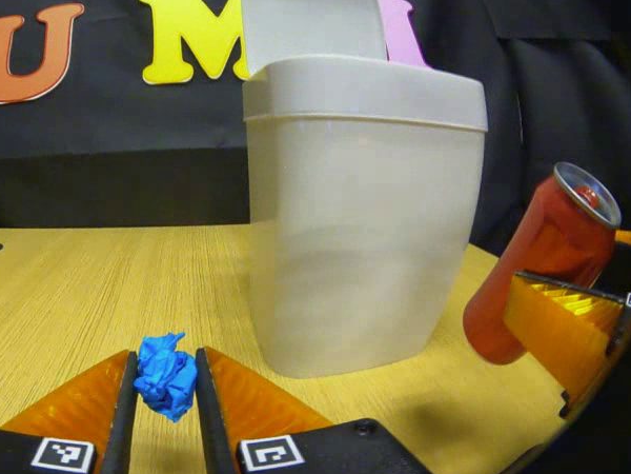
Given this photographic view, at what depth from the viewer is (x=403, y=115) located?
20.6cm

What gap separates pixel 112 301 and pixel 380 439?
0.372m

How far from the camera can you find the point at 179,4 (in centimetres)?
51.8

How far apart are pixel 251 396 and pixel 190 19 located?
2.464ft

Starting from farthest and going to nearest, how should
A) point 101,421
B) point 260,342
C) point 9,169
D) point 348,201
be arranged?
1. point 9,169
2. point 260,342
3. point 348,201
4. point 101,421

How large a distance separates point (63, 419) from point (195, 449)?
0.541 feet

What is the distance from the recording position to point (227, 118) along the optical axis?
619 mm

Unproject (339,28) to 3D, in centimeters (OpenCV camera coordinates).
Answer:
(5.9, -27.3, 34.0)

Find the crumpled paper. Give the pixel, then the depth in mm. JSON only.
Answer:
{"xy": [166, 375], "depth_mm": 114}

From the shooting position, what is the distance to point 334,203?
0.220 m

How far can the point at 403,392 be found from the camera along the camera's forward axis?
283mm

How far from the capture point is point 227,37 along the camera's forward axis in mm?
580

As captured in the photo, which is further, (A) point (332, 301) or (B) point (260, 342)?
(B) point (260, 342)

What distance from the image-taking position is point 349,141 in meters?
0.204

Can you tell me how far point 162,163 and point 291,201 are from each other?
1.538 feet

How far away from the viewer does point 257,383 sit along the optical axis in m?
0.116

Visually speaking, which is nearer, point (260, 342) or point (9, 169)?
point (260, 342)

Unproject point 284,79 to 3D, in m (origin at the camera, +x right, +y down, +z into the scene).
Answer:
(-0.011, -0.109, 0.191)
